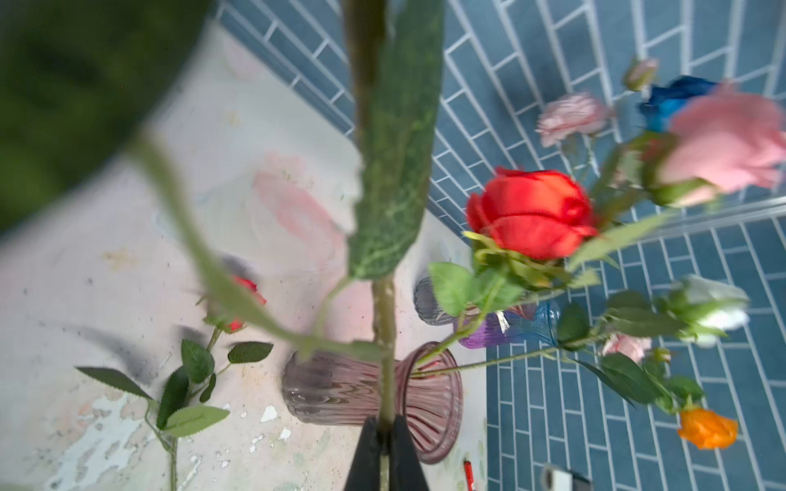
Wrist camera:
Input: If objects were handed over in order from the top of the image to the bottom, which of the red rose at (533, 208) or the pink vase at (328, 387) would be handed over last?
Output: The pink vase.
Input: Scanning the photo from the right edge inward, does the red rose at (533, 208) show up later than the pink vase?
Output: No.
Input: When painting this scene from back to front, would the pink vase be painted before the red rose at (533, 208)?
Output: Yes.
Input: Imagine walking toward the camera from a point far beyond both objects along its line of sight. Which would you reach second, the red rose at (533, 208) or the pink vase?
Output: The red rose.
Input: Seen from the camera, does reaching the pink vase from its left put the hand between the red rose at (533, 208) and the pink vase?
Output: No.
